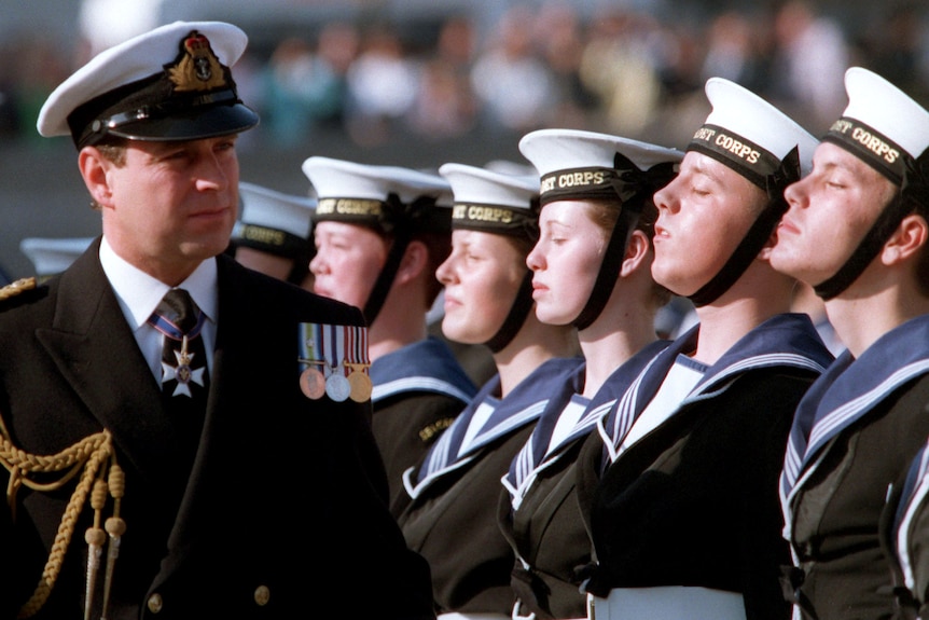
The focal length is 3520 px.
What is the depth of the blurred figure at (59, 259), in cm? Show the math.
Edge pixels: (19, 243), (91, 243)
Real span ≈ 35.2 cm
Apparent span = 91 - 19 = 72 px
Distance from the camera = focal length × real span / apparent span = 3520 × 35.2 / 72 = 1720.9 cm
